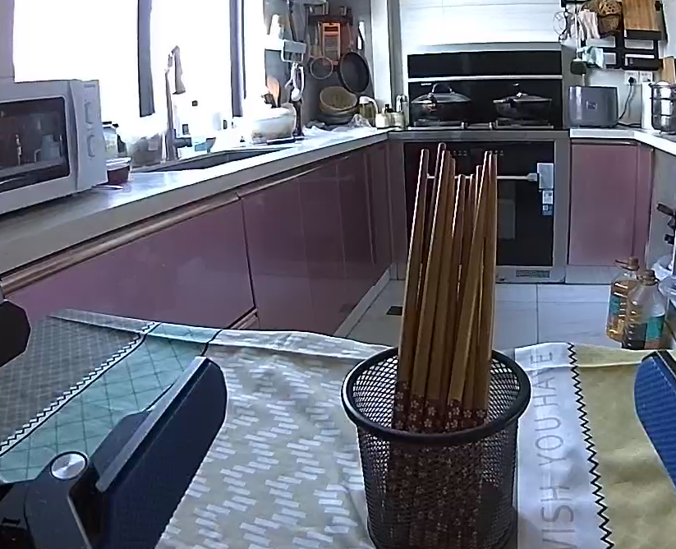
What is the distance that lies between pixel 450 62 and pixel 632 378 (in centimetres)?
261.2

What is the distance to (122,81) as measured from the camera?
166.9 cm

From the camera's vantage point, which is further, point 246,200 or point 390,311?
point 390,311

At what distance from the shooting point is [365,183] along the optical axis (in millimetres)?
2273

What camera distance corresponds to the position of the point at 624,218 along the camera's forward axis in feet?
7.039

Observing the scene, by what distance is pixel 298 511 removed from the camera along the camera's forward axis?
28.4 cm

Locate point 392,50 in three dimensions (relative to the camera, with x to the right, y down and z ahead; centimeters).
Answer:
(29.2, -131.8, 276.6)

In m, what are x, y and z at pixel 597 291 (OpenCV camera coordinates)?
(1.257, 0.104, 2.236)

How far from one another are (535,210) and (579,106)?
0.579 metres

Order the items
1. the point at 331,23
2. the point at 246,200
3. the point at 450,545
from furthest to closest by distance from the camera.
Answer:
the point at 331,23
the point at 246,200
the point at 450,545

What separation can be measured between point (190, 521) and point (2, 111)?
86.5 centimetres

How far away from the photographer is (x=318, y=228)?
176.0 centimetres

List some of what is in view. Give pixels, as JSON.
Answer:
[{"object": "black mesh holder", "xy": [437, 463]}]

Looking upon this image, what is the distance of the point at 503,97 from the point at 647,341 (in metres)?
1.490

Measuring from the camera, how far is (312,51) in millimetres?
2687

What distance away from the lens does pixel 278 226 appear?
4.823 ft

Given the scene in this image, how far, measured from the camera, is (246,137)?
2187 mm

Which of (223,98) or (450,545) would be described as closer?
(450,545)
